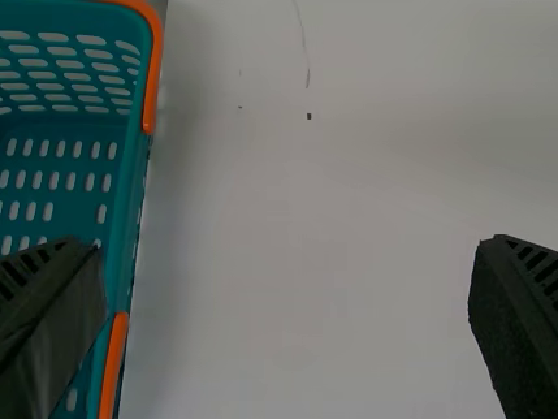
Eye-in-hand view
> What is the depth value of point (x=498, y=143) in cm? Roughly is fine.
41
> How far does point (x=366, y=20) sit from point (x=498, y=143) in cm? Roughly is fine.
16
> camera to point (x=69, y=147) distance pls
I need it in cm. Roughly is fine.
58
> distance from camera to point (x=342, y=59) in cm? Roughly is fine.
44
